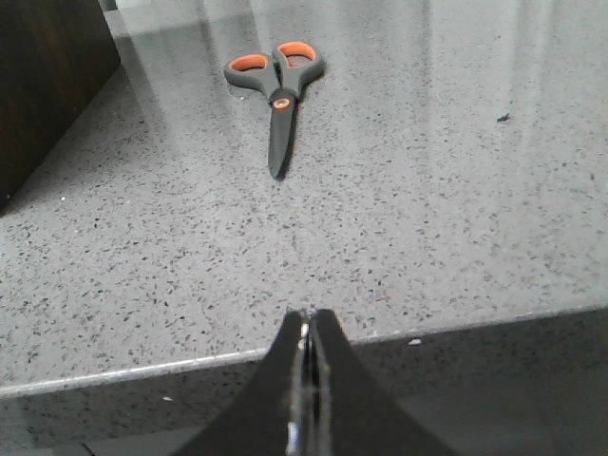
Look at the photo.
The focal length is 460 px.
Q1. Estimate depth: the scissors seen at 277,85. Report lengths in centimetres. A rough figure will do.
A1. 34 cm.

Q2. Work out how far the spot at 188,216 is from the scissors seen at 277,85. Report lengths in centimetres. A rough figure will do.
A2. 14 cm.

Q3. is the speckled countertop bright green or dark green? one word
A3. Gray

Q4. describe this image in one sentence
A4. A pair of closed scissors with dark gray and orange handles lies on a speckled gray stone countertop, with a dark gripper at the bottom of the frame and a dark brown object at the upper left.

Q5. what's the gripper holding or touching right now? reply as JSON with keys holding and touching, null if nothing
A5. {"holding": null, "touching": null}

